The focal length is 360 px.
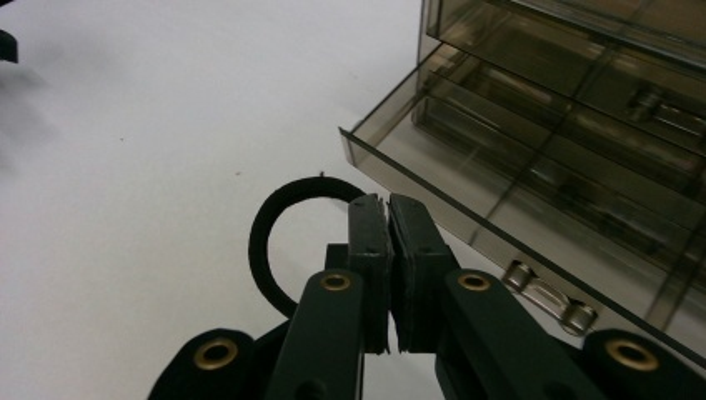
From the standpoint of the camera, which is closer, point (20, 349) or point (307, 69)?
point (20, 349)

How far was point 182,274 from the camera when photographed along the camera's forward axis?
0.21m

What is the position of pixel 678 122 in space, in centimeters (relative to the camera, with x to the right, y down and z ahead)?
(11.8, -2.8, 13.0)

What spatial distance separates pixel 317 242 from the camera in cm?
21.4

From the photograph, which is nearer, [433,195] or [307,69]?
[433,195]

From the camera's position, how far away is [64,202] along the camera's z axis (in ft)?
0.80

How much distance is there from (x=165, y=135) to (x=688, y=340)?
1.096ft

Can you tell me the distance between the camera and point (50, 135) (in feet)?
0.92

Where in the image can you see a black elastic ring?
(283, 219)

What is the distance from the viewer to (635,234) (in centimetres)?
19.6

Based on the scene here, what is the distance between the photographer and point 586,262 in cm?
19.4

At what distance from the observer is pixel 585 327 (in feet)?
0.44

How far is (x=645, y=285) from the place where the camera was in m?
0.18

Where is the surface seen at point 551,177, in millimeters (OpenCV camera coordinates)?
(116, -13, 209)

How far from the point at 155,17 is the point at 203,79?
118 mm

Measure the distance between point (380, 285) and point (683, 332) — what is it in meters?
0.19

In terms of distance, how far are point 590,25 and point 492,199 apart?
0.347ft

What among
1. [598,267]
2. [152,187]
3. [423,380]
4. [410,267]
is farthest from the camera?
[152,187]
